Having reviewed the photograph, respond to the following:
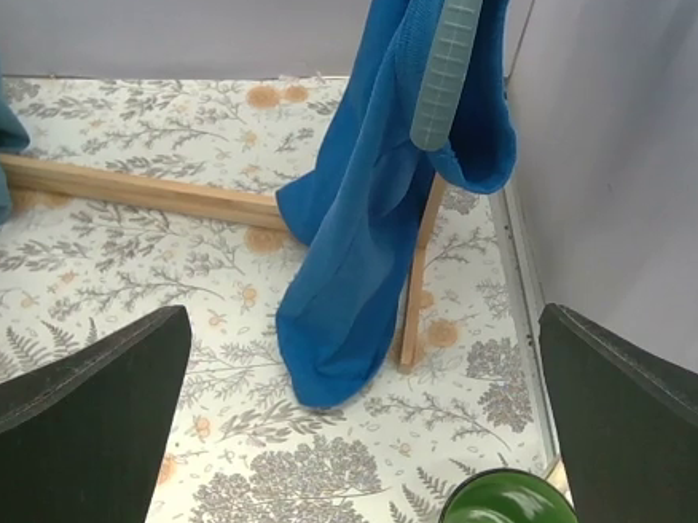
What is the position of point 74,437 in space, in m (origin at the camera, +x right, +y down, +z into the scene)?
(-0.040, 0.026, 0.093)

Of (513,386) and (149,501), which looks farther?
(513,386)

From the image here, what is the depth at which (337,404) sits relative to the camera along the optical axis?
1.774 feet

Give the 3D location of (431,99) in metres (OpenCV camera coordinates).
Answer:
(0.032, -0.062, 0.239)

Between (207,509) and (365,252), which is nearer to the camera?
(365,252)

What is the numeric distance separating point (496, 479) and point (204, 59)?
1.926ft

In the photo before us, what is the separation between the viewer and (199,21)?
0.72m

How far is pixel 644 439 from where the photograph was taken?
92mm

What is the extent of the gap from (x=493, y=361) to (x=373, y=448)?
0.14 m

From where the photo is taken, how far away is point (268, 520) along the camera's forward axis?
1.665 ft

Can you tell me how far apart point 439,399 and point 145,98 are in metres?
0.48

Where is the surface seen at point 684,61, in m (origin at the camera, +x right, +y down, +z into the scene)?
(0.221, -0.131, 0.397)

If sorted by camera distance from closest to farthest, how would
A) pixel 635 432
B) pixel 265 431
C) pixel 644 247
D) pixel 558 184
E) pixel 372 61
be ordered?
pixel 635 432, pixel 644 247, pixel 372 61, pixel 265 431, pixel 558 184

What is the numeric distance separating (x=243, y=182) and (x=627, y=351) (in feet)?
1.99

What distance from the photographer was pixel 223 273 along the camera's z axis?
2.041ft

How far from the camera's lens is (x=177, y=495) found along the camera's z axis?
1.685 feet

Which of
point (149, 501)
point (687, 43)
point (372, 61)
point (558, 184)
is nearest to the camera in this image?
point (149, 501)

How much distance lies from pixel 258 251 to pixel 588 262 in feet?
1.04

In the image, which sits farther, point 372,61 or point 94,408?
point 372,61

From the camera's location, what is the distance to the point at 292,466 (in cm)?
53.0

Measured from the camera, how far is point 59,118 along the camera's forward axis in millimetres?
718

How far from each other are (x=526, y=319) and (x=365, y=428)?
0.20 meters

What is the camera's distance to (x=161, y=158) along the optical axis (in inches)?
27.33
